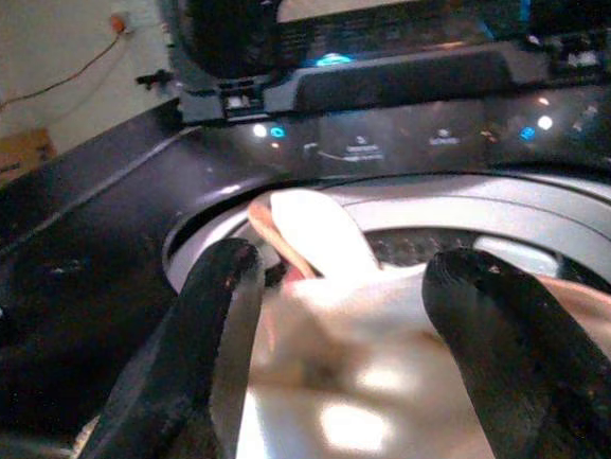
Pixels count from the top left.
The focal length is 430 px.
Q: distance between the point at (460, 269) and the point at (457, 138)?
[a] 0.751 metres [b] 0.438 metres [c] 0.255 metres
-> b
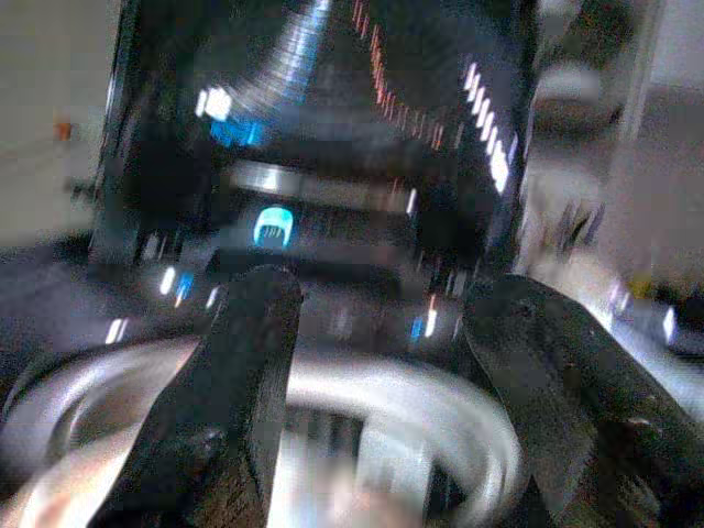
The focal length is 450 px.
Q: distance between the point at (671, 408) and the point at (289, 39)?
[a] 0.302 metres [b] 0.498 metres
-> b
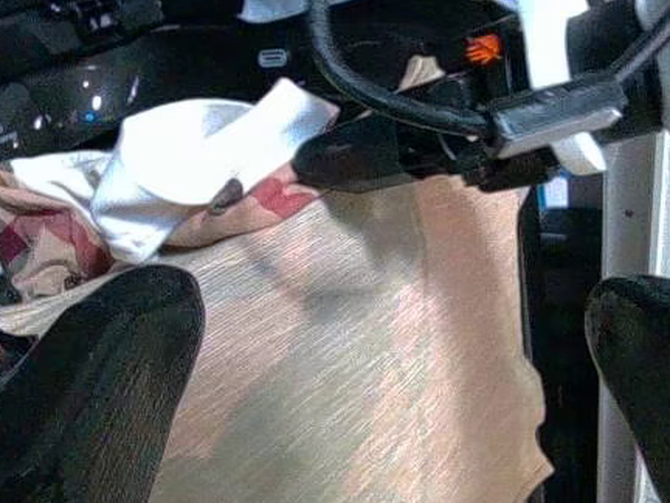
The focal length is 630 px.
Q: distance between the point at (286, 365) and the point at (141, 38)?
[a] 0.497 metres [b] 0.988 metres [c] 0.250 metres
-> a
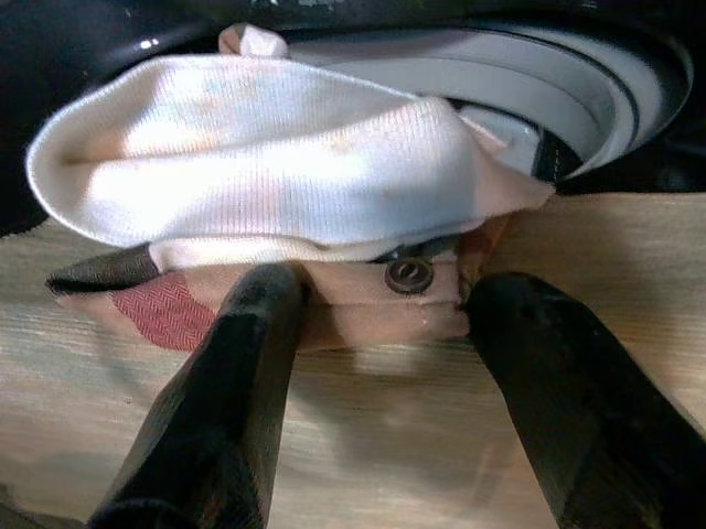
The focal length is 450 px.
Q: distance between the point at (23, 337) and the point at (665, 226)?
[a] 0.181 metres [b] 0.107 metres
-> a
